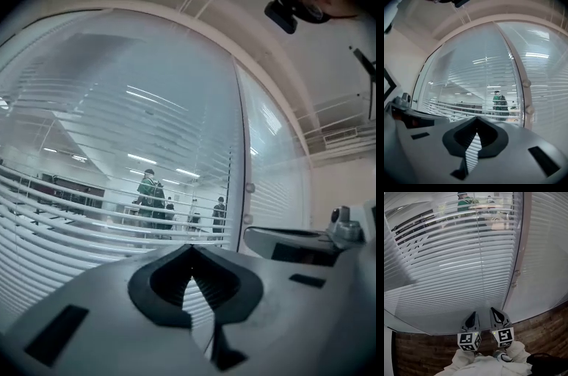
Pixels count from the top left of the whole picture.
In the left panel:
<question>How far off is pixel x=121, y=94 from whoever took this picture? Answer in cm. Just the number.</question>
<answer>19.4</answer>
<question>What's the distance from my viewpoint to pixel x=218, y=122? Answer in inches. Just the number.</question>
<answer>12.6</answer>
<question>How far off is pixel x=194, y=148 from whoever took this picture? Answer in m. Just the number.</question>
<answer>0.269</answer>
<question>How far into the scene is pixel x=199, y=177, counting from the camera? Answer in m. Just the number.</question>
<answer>0.271</answer>
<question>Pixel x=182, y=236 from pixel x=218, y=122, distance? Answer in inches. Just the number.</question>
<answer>13.8</answer>
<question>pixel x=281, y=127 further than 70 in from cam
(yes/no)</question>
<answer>No.</answer>
